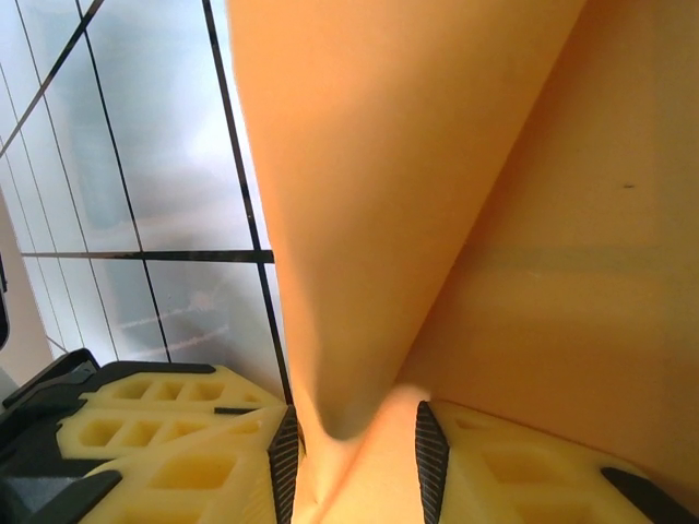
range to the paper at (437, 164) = 0.066 meters.
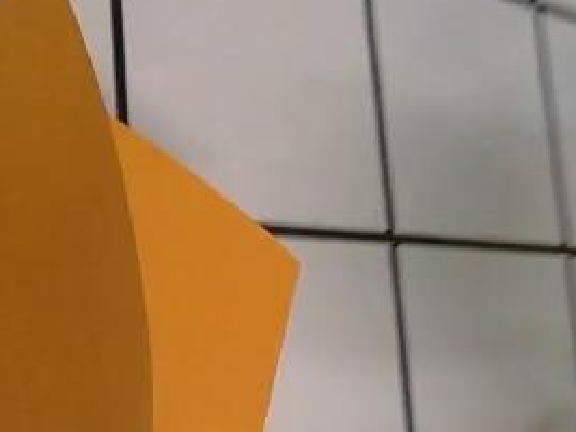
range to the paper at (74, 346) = 0.130 meters.
